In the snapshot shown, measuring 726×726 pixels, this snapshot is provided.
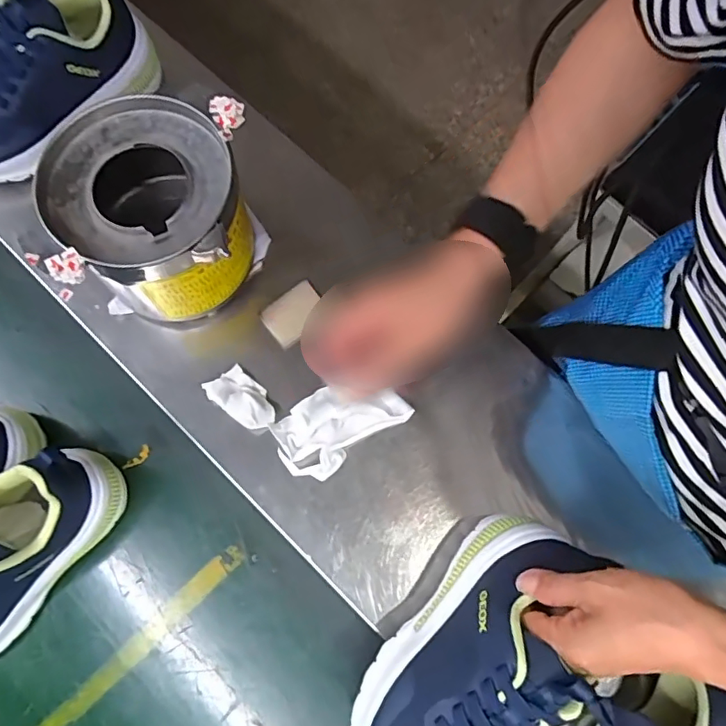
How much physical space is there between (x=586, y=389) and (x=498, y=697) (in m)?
0.244

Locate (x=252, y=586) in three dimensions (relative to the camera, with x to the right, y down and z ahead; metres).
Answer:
(-0.094, 0.190, 0.430)

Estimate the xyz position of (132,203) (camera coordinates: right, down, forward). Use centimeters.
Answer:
(-20.1, -13.8, 45.2)

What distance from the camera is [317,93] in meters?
1.439

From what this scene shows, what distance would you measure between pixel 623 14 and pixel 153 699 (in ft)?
1.907

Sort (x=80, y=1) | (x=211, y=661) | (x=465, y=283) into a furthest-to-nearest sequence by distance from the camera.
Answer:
(x=80, y=1)
(x=211, y=661)
(x=465, y=283)

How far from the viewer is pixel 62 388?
456 millimetres

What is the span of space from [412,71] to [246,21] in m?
0.463

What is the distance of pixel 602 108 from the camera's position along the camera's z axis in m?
0.334

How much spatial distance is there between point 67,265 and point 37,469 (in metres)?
0.143

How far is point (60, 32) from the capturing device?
0.428 m

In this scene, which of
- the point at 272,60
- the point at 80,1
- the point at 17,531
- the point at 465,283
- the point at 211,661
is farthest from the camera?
the point at 272,60

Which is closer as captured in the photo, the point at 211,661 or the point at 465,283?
the point at 465,283

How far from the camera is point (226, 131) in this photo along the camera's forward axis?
0.387 meters

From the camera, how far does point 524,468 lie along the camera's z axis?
55.6cm

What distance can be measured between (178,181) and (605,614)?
45.3 cm

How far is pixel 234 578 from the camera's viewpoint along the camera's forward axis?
0.431 metres

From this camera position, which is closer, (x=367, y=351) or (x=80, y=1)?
(x=367, y=351)

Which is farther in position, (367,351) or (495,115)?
(495,115)

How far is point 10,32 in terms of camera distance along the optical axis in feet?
1.398

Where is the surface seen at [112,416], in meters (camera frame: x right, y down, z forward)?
(-0.224, 0.049, 0.456)

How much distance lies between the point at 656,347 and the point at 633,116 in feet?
0.476

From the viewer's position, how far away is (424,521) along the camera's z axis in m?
0.434
